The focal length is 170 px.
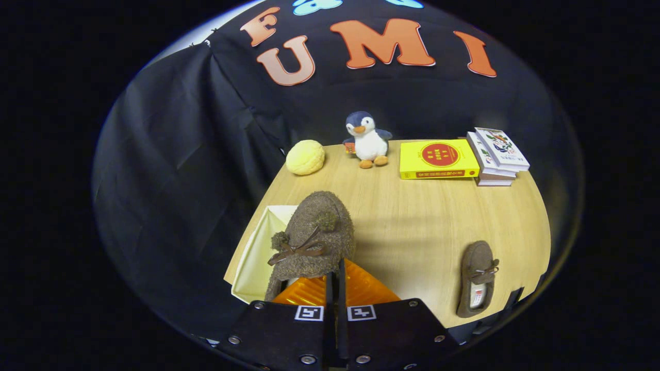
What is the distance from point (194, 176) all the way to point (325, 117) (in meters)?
0.82

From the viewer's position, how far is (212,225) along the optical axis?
2.543 ft

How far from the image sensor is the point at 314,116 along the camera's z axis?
854 mm

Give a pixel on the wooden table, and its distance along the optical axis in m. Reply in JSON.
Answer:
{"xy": [428, 221], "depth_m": 0.410}

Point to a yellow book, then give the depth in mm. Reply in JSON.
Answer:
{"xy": [438, 158], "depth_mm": 476}

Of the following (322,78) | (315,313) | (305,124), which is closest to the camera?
(315,313)

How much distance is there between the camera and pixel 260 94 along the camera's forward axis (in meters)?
0.78

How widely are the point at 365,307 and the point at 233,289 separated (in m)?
0.35

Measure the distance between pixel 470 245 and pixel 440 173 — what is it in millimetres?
266

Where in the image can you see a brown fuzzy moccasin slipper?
(314,239)

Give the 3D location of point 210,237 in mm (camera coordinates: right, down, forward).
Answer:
(-719, 302, 752)

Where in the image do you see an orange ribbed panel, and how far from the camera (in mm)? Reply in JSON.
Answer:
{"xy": [368, 288], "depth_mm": 90}

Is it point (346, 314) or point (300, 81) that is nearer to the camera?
point (346, 314)

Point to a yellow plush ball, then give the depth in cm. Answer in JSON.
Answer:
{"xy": [305, 157], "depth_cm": 63.6}

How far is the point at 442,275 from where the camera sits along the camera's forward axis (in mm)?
295

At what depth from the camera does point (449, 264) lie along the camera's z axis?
1.007 feet

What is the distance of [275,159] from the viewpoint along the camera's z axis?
1111 mm

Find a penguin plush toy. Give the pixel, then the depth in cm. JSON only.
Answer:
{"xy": [367, 139], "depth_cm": 56.9}

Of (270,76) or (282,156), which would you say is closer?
(270,76)

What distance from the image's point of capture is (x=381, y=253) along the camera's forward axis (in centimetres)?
39.3

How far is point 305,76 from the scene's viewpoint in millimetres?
637

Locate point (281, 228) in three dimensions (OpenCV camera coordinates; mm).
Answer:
(-145, 112, 437)

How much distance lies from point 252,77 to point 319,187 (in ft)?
2.81
